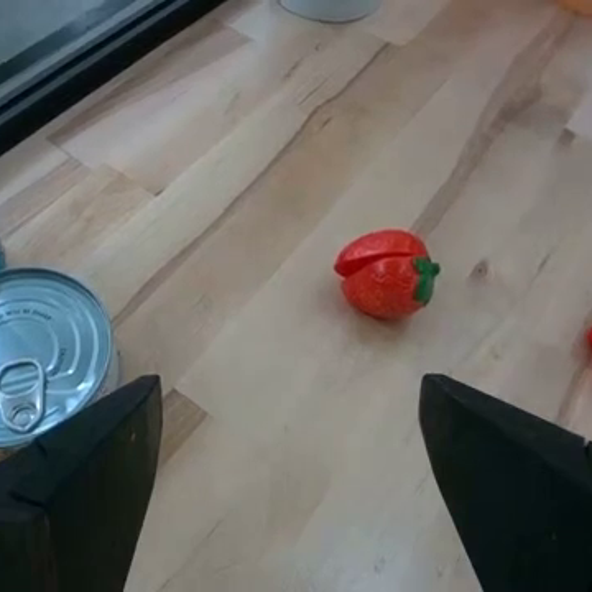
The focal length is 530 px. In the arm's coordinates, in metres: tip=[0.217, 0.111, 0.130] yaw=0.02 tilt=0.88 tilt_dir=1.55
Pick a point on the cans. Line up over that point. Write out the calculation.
Cans: pixel (12, 356)
Going straight down, the gripper lands at: (255, 512)
Error right in the picture ≈ -0.107 m
Error up in the picture ≈ 0.058 m
Picture right, in the arm's axes = (cos(yaw), sin(yaw)) = (cos(0.02), sin(0.02)) = (1.000, 0.020)
Picture up, in the arm's axes = (-sin(yaw), cos(yaw)) = (-0.020, 1.000)
Move = error right * picture right + error up * picture up = -0.107 * (1.000, 0.020) + 0.058 * (-0.020, 1.000) = (-0.108, 0.056) m
Goal = tip + move = (0.217, 0.111) + (-0.108, 0.056) = (0.109, 0.167) m
Distance to move = sqrt((-0.108)^2 + 0.056^2) = 0.122 m
Lined up already (within 0.02 m)? 0.122 >= 0.02, so no
